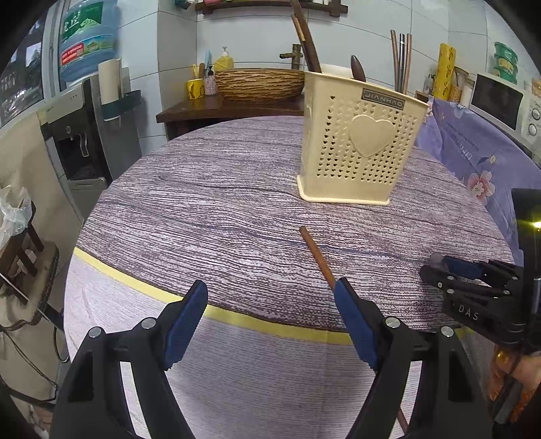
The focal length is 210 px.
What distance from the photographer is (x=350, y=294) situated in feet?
0.310

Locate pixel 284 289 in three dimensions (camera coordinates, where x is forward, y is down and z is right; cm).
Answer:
(17.0, 5.4, 1.2)

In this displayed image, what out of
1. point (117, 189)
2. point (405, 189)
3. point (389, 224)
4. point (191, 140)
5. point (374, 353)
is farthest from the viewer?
point (191, 140)

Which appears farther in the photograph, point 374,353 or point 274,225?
point 274,225

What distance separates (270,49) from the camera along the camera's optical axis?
791 mm

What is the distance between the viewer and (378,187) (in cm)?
24.2

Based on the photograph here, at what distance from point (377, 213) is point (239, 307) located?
0.206 metres

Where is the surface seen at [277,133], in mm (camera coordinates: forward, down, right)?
(431, -209, 14)

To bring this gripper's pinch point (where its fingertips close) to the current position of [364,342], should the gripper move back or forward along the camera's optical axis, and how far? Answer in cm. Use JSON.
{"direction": "back", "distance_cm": 5.9}

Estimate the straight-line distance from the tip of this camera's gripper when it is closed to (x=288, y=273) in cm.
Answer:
5.4

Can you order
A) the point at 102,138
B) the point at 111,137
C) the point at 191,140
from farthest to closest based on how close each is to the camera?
the point at 111,137 → the point at 102,138 → the point at 191,140

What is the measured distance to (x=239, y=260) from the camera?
0.191 meters

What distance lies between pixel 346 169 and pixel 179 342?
23.3cm

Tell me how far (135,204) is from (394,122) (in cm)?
33.5

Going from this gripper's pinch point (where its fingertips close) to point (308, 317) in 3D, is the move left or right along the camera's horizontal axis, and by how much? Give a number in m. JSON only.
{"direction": "right", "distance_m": 0.030}

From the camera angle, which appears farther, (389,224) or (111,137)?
(111,137)

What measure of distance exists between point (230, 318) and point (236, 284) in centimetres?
3.2

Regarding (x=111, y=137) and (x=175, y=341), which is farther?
(x=111, y=137)

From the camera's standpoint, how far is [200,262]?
7.32 inches

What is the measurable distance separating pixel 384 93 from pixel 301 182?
162 millimetres

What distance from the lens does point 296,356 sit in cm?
12.9

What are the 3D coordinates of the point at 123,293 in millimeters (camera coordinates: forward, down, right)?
(152, 64, -139)

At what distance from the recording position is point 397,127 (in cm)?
17.8

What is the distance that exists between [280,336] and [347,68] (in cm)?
74.0

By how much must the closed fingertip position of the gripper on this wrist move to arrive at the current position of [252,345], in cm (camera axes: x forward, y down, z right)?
(0.4, 5.3, -1.3)

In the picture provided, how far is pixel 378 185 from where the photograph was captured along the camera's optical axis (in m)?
0.240

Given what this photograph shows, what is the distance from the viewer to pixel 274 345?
5.34 inches
